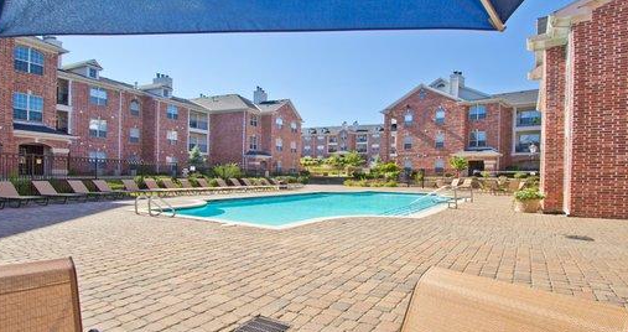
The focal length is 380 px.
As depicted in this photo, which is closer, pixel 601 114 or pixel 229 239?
pixel 229 239

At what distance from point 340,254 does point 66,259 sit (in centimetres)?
490

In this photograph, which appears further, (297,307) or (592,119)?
(592,119)

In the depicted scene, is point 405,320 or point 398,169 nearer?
point 405,320

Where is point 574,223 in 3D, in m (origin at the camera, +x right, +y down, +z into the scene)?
(7.09, 1.58, 10.66)

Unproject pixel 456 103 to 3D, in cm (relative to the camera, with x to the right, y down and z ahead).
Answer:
(1543, -676, 4214)

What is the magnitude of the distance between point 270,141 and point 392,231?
36.8m

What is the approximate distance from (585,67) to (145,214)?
46.2 feet

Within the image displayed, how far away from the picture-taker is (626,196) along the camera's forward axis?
37.9 ft

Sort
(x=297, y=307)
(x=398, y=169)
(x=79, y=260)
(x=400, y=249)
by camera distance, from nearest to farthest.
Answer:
(x=297, y=307)
(x=79, y=260)
(x=400, y=249)
(x=398, y=169)

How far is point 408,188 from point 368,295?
86.2 ft

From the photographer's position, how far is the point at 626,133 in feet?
37.8

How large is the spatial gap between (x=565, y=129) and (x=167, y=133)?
32.5m

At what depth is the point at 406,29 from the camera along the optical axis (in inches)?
98.9

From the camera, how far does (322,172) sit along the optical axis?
176ft

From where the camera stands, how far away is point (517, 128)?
4155 cm

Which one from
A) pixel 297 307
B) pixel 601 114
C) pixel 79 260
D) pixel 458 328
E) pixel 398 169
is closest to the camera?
pixel 458 328

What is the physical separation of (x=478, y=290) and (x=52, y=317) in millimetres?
2089

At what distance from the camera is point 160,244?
694cm

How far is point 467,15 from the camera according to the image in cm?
239

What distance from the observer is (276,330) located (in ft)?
11.2

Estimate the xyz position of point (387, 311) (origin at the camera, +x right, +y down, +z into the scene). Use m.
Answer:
(0.75, 1.50, 3.89)

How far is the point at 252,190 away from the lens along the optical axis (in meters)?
24.4
